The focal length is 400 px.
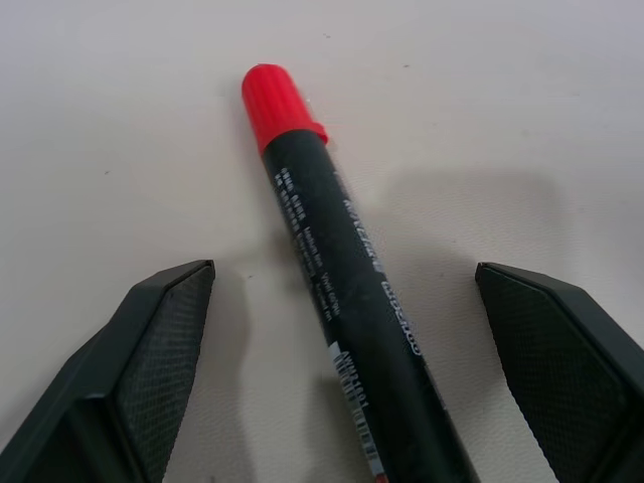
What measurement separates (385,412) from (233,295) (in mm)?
46

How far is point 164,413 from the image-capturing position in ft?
0.229

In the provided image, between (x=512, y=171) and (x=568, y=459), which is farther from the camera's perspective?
(x=512, y=171)

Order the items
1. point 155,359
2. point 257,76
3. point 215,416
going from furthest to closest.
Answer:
1. point 257,76
2. point 215,416
3. point 155,359

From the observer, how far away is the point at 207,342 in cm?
9.3

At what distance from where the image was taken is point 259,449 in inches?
3.31

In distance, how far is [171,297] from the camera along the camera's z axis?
7.3cm

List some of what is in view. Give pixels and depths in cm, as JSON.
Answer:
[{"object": "red marker", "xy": [338, 271], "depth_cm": 8.4}]

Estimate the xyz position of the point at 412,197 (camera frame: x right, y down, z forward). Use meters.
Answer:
(0.025, -0.013, 0.110)

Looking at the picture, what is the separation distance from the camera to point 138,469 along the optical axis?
63 mm

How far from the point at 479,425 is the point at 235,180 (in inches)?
3.39

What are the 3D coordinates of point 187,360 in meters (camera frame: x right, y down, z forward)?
(-0.026, 0.023, 0.078)

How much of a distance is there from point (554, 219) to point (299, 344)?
7.7cm

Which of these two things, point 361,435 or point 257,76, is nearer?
point 361,435

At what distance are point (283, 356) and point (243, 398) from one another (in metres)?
0.013

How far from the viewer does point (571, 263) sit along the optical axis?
0.338 ft

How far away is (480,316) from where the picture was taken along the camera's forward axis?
0.098 meters

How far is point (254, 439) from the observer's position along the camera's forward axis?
85 mm
